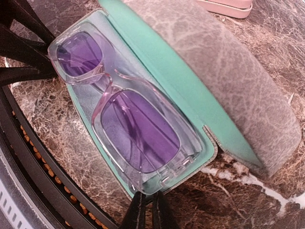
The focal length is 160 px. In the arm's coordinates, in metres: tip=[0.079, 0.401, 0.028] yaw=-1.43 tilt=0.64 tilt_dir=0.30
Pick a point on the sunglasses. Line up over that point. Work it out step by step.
Sunglasses: at (139, 129)
Where the gripper would land: (148, 198)
Gap right in the picture ≈ -0.004 m
Gap up in the picture ≈ 0.042 m
Picture right, in the arm's axes = (cos(yaw), sin(yaw)) = (cos(-1.43), sin(-1.43)) = (0.140, -0.990)
Picture up, in the arm's axes = (-sin(yaw), cos(yaw)) = (0.990, 0.140)
Move = gap right · picture right + gap up · picture up = -0.004 · (0.140, -0.990) + 0.042 · (0.990, 0.140) = (0.041, 0.010) m
Goal = tip + move = (0.079, 0.401) + (0.041, 0.010) = (0.120, 0.411) m
Length of the move = √(0.041² + 0.010²) = 0.042 m
Lined up to begin with (within 0.02 m)? 0.042 ≥ 0.02, so no
